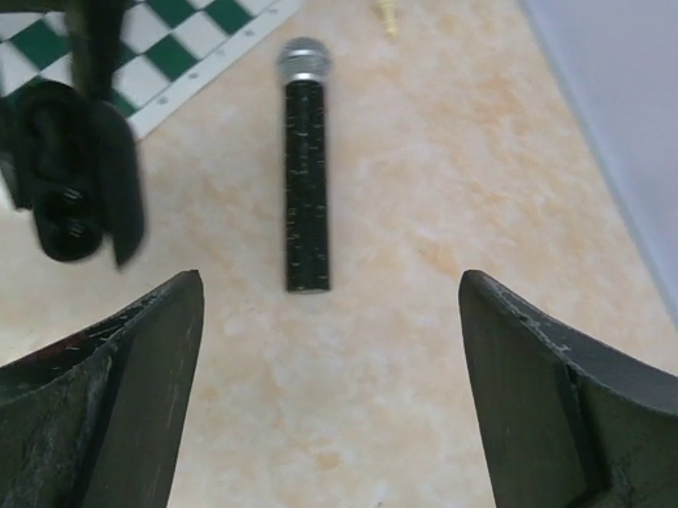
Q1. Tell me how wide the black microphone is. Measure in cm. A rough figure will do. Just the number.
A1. 4

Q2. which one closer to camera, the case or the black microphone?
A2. case

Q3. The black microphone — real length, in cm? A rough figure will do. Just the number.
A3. 23

